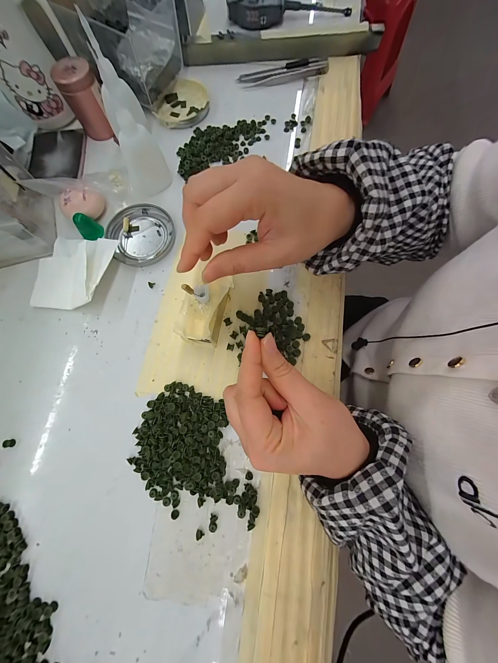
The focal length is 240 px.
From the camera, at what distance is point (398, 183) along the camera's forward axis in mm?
203

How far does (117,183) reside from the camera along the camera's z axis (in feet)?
0.955

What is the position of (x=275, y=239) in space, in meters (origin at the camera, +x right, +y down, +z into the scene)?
(0.019, -0.066, 0.175)

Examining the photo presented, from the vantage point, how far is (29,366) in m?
0.256

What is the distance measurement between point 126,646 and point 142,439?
0.506 feet

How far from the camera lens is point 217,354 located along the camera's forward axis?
0.828 feet

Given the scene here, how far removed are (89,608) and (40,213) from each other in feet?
1.344

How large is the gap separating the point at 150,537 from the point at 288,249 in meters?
0.271

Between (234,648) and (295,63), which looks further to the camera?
(295,63)

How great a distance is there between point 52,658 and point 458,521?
1.067 feet

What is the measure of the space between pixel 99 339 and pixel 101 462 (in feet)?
0.399

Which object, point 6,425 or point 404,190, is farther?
point 6,425

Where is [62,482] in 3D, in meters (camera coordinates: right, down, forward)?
(-0.173, 0.140, 0.226)

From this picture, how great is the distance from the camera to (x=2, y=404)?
0.813ft

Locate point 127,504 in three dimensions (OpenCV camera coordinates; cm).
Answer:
(-11.0, 15.8, 22.2)

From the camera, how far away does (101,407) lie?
24.5cm

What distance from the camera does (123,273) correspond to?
27.7 cm

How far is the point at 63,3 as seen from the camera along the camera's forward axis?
35.5cm

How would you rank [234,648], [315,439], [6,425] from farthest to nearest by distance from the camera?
1. [6,425]
2. [234,648]
3. [315,439]

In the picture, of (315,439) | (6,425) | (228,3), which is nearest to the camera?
(315,439)

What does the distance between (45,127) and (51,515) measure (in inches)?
18.67

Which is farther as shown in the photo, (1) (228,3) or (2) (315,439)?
(1) (228,3)

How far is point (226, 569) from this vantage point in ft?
0.680
